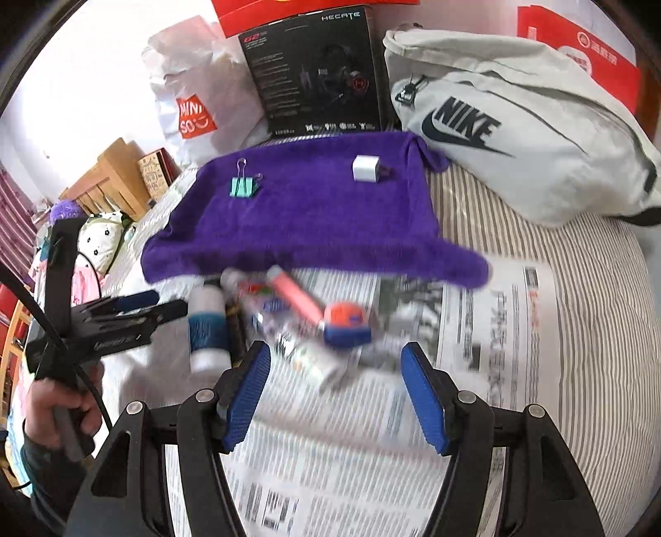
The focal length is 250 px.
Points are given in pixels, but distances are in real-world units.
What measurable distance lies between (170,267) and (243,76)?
342mm

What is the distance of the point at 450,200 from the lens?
0.865ft

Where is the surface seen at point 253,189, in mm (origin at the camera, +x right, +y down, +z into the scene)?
(-113, -126, 321)

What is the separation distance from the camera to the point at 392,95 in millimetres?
312

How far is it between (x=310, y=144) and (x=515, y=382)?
0.37 m

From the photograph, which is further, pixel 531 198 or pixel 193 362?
pixel 531 198

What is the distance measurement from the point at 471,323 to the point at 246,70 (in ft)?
1.64

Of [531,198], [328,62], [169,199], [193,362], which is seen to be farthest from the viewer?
[169,199]

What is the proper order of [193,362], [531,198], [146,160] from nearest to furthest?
[193,362]
[531,198]
[146,160]

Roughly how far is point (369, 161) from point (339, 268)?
14.4cm

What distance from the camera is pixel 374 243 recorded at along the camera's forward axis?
0.20m

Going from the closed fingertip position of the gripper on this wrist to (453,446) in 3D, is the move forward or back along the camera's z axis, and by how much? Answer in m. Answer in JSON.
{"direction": "back", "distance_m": 0.071}

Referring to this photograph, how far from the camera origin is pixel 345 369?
18.6cm

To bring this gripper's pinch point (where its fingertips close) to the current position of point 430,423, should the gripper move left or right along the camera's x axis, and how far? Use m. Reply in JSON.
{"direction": "right", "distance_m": 0.031}

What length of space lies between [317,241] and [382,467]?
0.18 m

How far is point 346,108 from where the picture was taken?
0.34 m

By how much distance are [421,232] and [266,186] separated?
0.23 m

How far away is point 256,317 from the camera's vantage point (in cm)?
18.8

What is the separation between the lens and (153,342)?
0.23 metres

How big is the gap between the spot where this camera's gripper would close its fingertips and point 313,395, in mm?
72

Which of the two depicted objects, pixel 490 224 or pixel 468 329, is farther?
pixel 490 224

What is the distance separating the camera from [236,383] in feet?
0.26

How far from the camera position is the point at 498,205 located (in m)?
0.25

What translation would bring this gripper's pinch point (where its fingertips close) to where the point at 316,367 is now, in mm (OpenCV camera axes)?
(-14, 21, 35)

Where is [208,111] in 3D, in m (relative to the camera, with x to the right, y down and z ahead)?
(-0.208, -0.277, 0.309)

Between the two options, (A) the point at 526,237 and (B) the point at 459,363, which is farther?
(A) the point at 526,237

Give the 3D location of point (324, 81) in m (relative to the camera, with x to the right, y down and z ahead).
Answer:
(-0.018, -0.312, 0.306)
